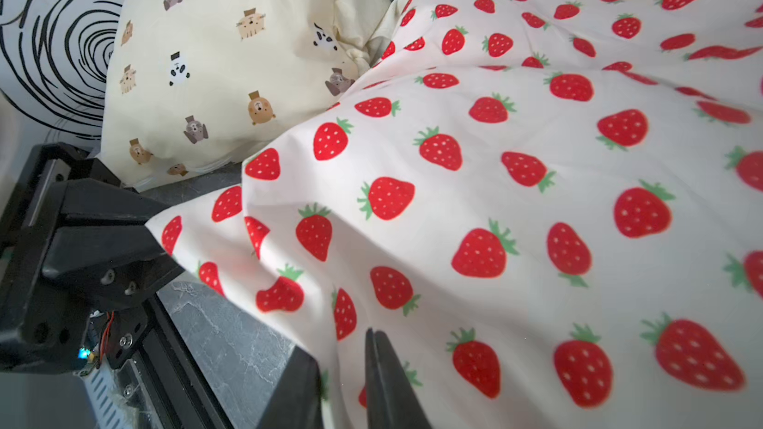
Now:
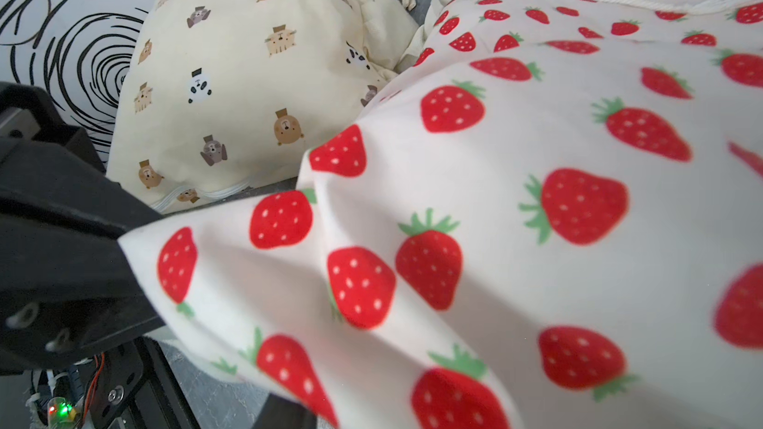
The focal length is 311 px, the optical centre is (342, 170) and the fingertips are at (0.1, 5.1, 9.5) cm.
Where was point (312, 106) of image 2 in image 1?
[280, 89]
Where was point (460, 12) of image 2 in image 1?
[418, 3]
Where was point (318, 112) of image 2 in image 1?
[286, 95]
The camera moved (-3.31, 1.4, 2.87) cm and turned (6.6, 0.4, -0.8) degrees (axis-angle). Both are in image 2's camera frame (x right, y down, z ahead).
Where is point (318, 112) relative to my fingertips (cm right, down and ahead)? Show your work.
Match in image 1: (286, 95)
Lens distortion: small
Corrected for the turn = (286, 95) rotated by (-6.6, -0.4, 0.8) degrees = (286, 131)
Disparity in x = 286 - 318 = -32 px
Pixels from centre = 286 - 342 = -56 px
Depth = (focal length * move right - pixels from centre * move ahead) / disparity = (311 * (-3.31) - (-56) * 2.87) / (-32) = (-1029.41 - (-160.72)) / (-32) = -868.69 / (-32) = 27.1 cm
Right of the camera ≈ -2.1 cm
Down from the camera ≈ -4.7 cm
From the fingertips = (right, down, depth) - fingertips = (-2.1, -4.7, 27.1) - (0.1, 5.1, 9.5) = (-2.2, -9.8, 17.6) cm
Between the fingers? no
